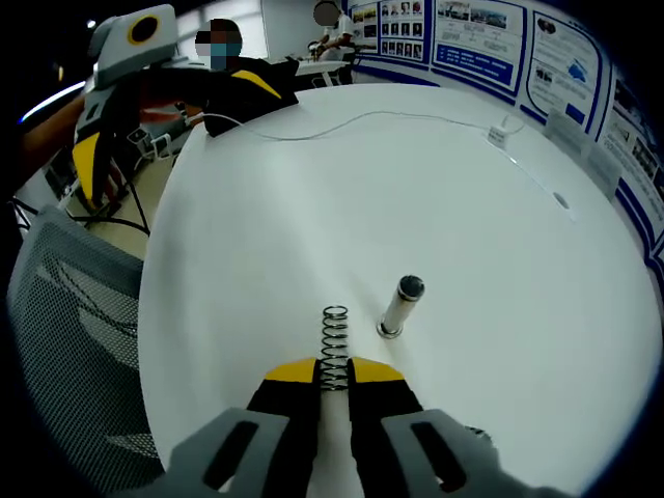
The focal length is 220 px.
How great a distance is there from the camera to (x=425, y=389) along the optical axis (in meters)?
0.107

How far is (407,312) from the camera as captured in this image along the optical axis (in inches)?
3.83

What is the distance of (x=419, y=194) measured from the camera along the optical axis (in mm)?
207

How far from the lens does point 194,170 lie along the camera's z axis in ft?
0.911

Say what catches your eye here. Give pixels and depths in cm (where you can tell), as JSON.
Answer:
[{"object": "short silver-grey metal pin", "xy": [400, 304], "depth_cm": 9.0}, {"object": "small coiled steel-wire spring", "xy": [334, 347]}]

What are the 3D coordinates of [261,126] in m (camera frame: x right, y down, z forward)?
(-0.145, -0.255, 0.355)

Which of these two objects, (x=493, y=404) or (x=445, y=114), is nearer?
(x=493, y=404)

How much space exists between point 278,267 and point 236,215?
0.085m

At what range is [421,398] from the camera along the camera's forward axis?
0.341ft

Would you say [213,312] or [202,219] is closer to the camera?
[213,312]

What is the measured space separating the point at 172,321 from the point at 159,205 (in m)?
0.201

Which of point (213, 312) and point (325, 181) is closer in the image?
point (213, 312)

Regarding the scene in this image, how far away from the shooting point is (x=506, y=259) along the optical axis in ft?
0.510

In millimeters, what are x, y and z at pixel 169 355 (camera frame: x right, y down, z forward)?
(-130, 78, 121)

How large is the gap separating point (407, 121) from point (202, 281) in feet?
1.325

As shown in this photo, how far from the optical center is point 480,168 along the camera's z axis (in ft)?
0.795

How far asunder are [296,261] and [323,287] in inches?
1.23

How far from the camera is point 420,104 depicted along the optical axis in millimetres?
423
